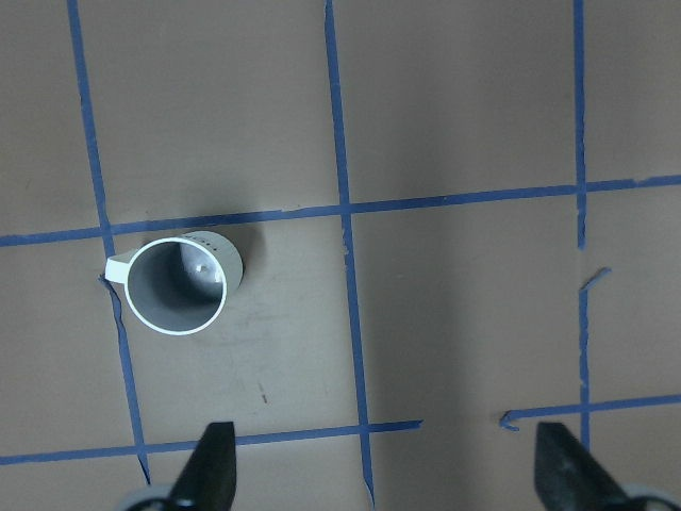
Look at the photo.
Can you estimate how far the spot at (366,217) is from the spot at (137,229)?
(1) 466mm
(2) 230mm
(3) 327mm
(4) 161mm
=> 2
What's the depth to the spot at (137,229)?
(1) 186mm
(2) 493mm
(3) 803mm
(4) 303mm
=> 2
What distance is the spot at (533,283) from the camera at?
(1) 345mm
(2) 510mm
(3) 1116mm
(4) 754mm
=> 2
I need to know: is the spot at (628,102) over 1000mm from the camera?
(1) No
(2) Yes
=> 1
